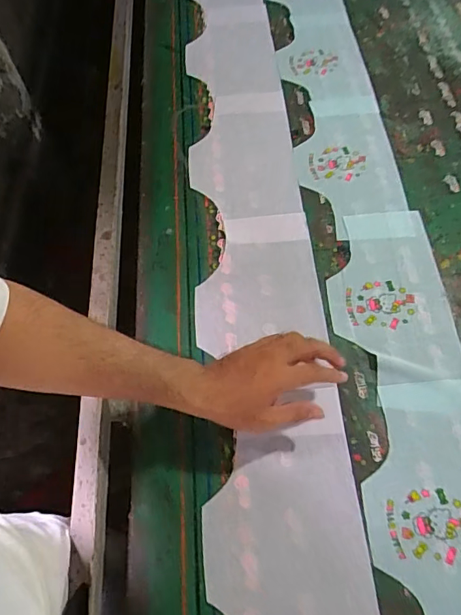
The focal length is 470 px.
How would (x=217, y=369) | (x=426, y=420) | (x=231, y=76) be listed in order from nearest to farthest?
(x=217, y=369)
(x=426, y=420)
(x=231, y=76)

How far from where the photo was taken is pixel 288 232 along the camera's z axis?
68.9 cm

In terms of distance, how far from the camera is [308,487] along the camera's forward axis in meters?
0.518

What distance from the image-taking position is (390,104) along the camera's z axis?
33.09 inches

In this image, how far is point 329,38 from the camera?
0.944m

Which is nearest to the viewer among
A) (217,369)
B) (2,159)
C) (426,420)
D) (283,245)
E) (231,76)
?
(217,369)

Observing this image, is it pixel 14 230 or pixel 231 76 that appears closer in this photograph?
pixel 231 76

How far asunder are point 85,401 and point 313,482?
0.953 ft

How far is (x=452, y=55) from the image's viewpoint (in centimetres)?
93.1

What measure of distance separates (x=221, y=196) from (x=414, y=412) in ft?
1.374

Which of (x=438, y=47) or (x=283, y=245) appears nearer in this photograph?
(x=283, y=245)

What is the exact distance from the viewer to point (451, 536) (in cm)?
49.0

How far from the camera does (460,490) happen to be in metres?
0.512

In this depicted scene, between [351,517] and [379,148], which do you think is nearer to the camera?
[351,517]

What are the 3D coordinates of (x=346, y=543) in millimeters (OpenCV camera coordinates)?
(121, 247, 485)

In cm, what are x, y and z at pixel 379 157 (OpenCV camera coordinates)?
(24.4, -24.6, 77.7)

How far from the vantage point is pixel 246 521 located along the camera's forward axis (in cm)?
50.0

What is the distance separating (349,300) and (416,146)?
0.336m

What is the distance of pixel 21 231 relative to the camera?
1.475 m

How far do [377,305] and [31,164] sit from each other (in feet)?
4.269

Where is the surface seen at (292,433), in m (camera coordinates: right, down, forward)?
(0.073, 0.148, 0.546)

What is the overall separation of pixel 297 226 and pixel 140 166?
28.5 centimetres

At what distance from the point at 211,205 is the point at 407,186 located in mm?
309
